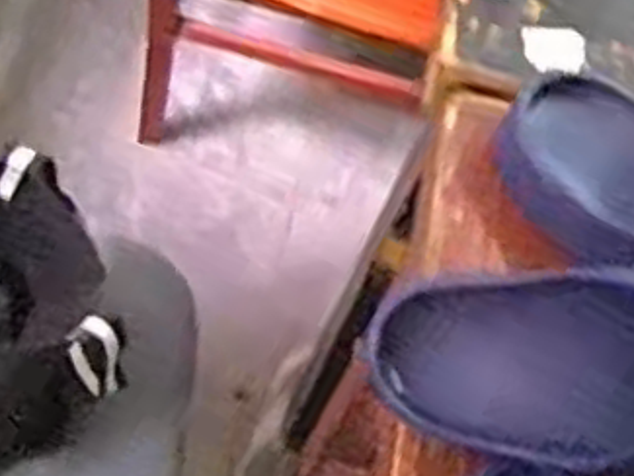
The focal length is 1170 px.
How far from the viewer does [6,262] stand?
96.3 cm

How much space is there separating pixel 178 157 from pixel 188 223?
0.105 metres

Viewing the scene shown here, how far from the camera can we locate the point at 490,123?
0.749 m

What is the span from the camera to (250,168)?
1.672 meters

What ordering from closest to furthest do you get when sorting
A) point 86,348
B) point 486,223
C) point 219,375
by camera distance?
point 486,223
point 86,348
point 219,375

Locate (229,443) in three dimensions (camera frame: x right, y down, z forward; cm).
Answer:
(-10.8, 25.1, 143.1)

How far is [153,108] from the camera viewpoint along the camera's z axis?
1.554 meters

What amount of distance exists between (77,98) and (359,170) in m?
0.496

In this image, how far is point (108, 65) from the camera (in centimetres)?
192.2

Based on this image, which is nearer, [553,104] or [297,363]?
[553,104]

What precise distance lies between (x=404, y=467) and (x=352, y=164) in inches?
41.86

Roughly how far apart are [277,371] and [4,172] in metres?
0.702

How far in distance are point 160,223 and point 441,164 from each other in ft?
2.999

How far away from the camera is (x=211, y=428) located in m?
1.419

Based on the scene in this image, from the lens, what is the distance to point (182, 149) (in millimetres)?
1667

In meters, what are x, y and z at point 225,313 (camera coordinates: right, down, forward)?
(-0.123, 0.100, 1.567)

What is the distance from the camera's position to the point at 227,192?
5.411 feet

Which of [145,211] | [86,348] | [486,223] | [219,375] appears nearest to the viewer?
[486,223]

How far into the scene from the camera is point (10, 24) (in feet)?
5.822

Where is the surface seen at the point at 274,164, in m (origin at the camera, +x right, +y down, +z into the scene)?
(-0.062, -0.104, 1.680)

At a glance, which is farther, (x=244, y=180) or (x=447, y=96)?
(x=244, y=180)

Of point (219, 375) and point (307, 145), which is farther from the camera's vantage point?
point (307, 145)

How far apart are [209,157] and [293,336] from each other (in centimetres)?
29.1
